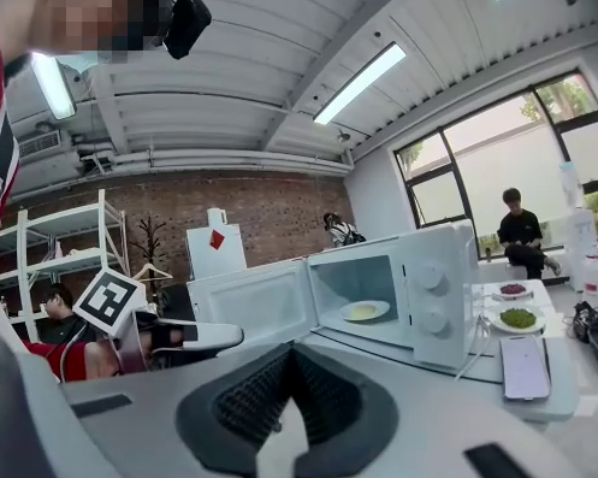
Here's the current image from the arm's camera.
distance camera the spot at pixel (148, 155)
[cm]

The camera is 155.9 centimeters from the spot at pixel (148, 155).

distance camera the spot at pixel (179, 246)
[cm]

The camera is 188.7 centimeters from the spot at pixel (179, 246).

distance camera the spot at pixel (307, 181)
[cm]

The camera is 313.3 centimeters from the spot at pixel (307, 181).

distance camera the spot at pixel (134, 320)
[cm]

The camera is 12.5 centimeters from the spot at pixel (134, 320).

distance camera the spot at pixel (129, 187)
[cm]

The camera is 168.2 centimeters from the spot at pixel (129, 187).

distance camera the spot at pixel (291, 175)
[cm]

The camera is 297.7 centimeters from the spot at pixel (291, 175).

